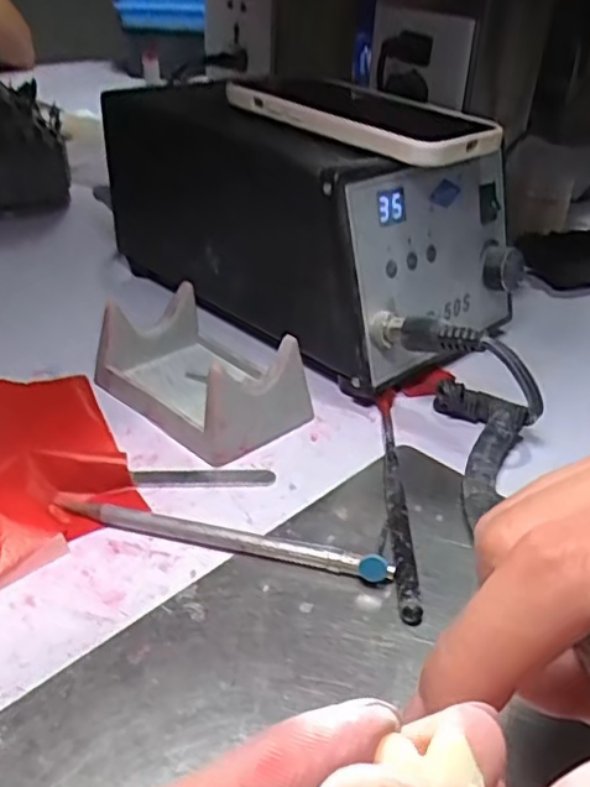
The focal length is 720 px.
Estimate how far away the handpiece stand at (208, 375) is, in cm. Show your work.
Opposite edges: (110, 302), (293, 431)
Real size ≈ 11.2 cm
Size in pixels = √((293 - 110)² + (431 - 302)²) = 224 px
Depth = focal length × real size / size in pixels = 720 × 11.2 / 224 = 36.0 cm
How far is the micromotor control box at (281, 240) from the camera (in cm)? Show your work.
Opposite edges: (114, 234), (507, 234)
Real size ≈ 23.9 cm
Size in pixels = 507 - 114 = 393 px
Depth = focal length × real size / size in pixels = 720 × 23.9 / 393 = 43.8 cm
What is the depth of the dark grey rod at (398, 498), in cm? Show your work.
Opposite edges: (382, 400), (412, 627)
Real size ≈ 10.1 cm
Size in pixels = √((412 - 382)² + (627 - 400)²) = 229 px
Depth = focal length × real size / size in pixels = 720 × 10.1 / 229 = 31.8 cm
